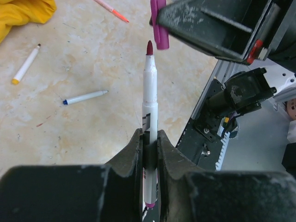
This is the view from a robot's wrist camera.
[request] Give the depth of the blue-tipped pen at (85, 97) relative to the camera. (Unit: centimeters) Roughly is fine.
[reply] 32
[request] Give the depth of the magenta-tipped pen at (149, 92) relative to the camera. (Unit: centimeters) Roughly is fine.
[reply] 10
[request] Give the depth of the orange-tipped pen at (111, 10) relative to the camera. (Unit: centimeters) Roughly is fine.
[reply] 43
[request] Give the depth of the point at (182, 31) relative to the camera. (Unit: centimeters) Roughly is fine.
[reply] 14
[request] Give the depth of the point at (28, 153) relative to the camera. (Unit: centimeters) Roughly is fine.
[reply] 26
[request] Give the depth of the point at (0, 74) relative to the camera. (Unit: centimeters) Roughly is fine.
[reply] 27
